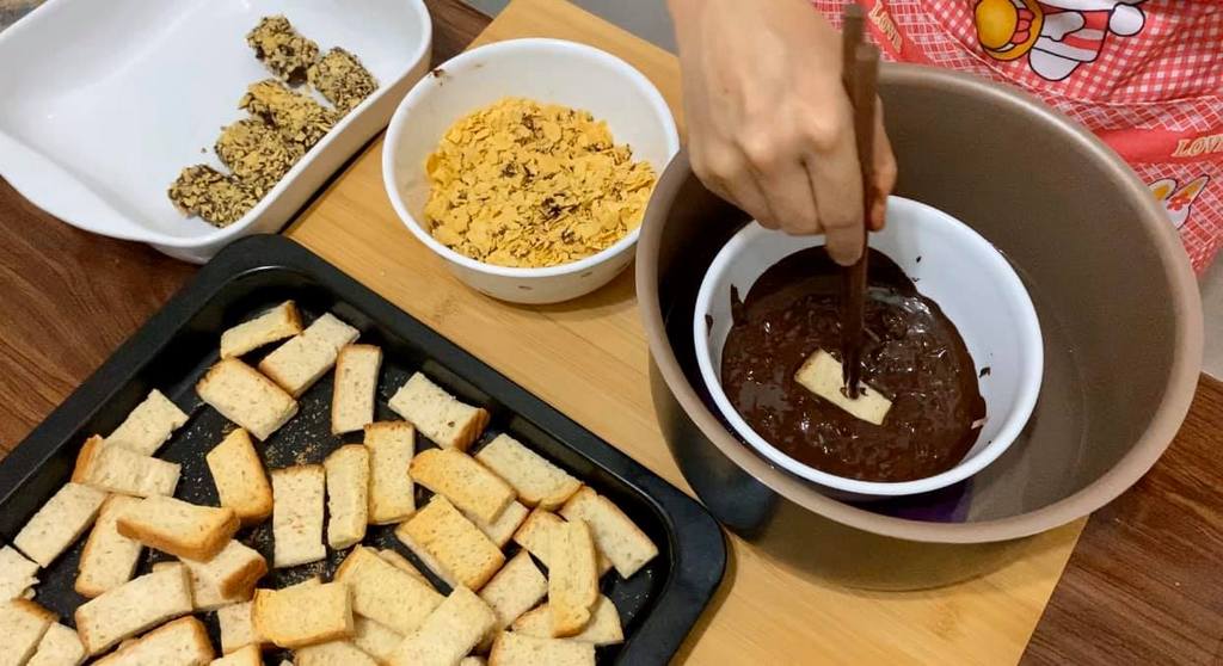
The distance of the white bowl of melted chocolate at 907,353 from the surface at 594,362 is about 157 mm.
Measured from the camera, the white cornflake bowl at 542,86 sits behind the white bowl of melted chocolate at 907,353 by 114 mm.
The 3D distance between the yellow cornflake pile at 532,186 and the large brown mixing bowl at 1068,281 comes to 268 mm.
